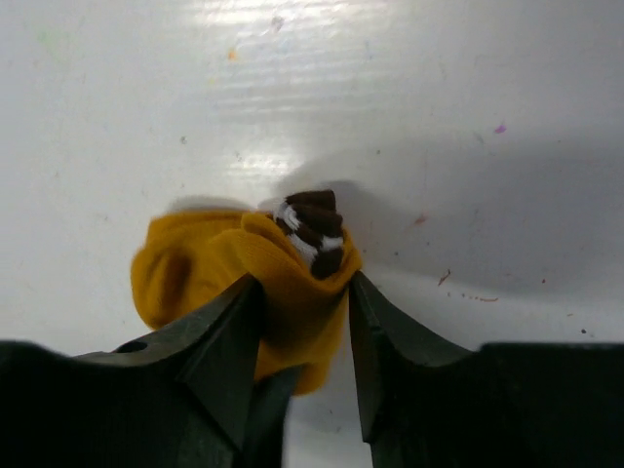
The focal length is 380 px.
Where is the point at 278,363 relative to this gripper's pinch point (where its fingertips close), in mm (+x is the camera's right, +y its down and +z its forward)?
(-11, 33, 2)

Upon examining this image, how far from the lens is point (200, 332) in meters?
0.085

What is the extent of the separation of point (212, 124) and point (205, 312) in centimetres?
8.6

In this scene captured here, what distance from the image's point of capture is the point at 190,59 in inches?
5.69

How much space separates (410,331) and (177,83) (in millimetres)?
129

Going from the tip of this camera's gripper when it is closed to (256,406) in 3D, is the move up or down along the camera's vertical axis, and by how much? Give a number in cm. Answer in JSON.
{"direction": "down", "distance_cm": 4.6}

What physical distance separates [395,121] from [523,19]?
4.6 centimetres

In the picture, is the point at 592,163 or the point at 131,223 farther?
the point at 131,223

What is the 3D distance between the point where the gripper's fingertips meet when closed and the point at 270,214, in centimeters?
3.1

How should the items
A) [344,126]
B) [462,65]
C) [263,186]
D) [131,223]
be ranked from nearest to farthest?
1. [462,65]
2. [344,126]
3. [263,186]
4. [131,223]

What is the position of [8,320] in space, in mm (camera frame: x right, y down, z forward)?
(-241, 68, 293)

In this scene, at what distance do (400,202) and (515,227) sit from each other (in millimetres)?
41

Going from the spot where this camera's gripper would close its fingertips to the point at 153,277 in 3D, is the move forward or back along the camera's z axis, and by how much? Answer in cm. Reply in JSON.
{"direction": "forward", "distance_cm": 2.9}

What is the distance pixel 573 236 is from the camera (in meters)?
0.130

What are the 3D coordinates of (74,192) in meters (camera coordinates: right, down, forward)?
(-0.129, -0.021, 0.200)

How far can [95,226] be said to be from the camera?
208mm

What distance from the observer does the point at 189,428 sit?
0.069 meters

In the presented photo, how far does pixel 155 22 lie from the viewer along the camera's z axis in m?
0.142

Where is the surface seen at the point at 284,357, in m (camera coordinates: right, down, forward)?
(-0.014, 0.049, 0.150)

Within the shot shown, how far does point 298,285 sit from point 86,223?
0.146 m

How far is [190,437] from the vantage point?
0.231ft

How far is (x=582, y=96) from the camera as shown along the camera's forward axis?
0.364 feet

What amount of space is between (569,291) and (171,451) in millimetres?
140

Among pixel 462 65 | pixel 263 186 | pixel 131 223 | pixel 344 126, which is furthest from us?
pixel 131 223

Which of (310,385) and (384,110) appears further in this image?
(310,385)

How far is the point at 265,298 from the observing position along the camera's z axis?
0.451 feet

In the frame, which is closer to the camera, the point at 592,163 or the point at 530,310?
the point at 592,163
